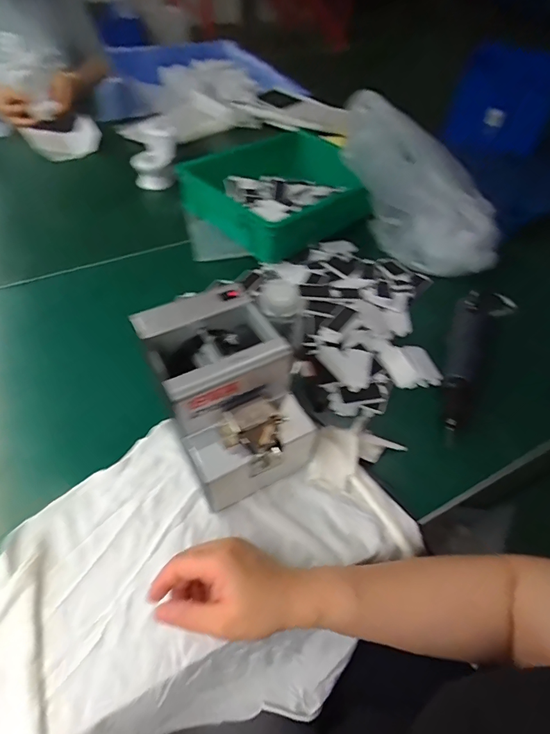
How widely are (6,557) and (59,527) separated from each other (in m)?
0.050

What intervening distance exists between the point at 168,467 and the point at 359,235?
0.576 m

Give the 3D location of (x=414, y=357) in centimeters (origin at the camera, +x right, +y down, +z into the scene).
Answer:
(19.7, -1.3, 57.3)

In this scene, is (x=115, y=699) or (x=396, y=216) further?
(x=396, y=216)

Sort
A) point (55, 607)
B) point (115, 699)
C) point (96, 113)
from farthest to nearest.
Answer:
point (96, 113), point (55, 607), point (115, 699)

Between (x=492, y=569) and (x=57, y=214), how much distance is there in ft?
4.597

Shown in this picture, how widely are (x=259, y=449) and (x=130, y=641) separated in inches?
7.98

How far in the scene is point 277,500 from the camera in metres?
0.443

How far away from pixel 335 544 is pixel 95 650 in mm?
238

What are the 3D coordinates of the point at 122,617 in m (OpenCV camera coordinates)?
(-0.139, 0.229, 0.371)

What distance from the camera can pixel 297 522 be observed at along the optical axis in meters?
0.433

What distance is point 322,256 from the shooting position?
72.2cm

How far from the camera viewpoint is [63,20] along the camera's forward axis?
41.71 inches

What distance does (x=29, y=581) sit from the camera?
382 mm

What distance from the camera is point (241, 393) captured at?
400 millimetres

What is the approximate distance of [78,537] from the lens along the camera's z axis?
1.350 feet

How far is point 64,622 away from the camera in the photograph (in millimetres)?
365

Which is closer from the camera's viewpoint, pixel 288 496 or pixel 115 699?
pixel 115 699

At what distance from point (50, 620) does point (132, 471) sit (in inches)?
5.88

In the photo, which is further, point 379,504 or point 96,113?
point 96,113

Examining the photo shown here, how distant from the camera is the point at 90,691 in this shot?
337mm

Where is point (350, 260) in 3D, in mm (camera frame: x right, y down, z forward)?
(136, -191, 729)

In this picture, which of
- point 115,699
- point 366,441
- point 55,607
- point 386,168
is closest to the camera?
point 115,699
